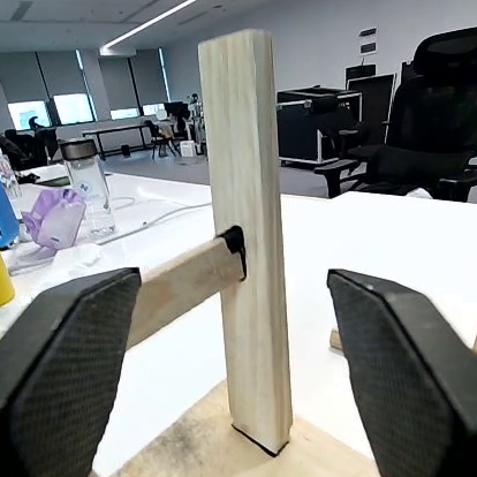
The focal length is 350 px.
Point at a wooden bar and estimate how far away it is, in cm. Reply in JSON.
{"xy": [236, 62], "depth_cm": 16.2}
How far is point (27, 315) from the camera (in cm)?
6.9
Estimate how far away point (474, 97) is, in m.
1.29
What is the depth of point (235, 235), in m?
0.18
